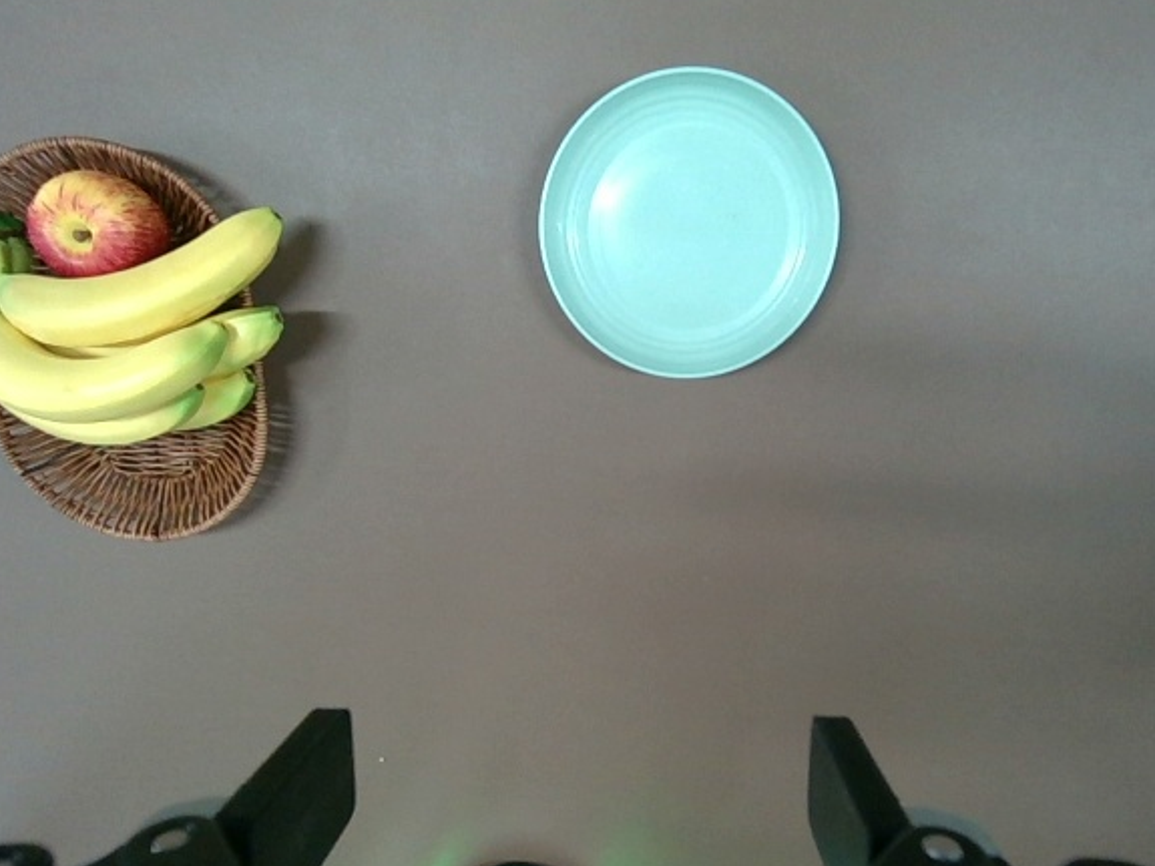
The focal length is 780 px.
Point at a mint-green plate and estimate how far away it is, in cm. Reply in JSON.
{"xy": [689, 205], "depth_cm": 53.1}
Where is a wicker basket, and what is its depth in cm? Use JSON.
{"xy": [175, 485], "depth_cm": 58.7}
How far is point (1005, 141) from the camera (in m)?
0.519
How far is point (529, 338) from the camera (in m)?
0.564
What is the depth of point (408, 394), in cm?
57.7
